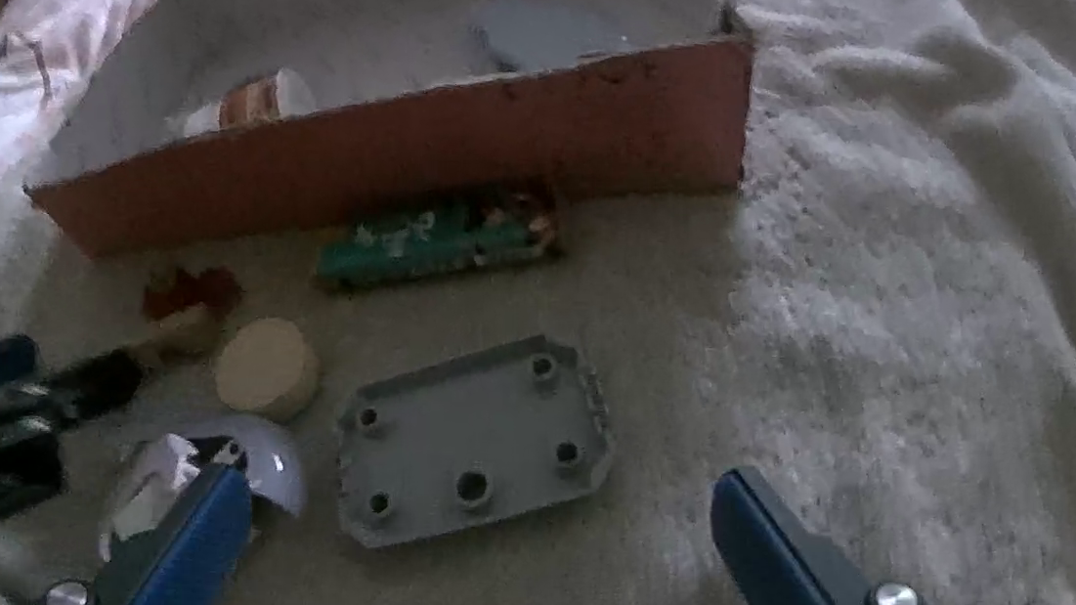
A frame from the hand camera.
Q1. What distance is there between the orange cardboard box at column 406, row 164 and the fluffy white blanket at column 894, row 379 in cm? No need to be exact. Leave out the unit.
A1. 15

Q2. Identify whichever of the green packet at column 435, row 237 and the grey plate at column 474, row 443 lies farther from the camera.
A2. green packet

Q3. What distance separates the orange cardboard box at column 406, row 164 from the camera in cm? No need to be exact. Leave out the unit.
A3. 17

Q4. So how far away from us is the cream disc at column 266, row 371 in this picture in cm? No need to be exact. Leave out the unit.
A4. 16

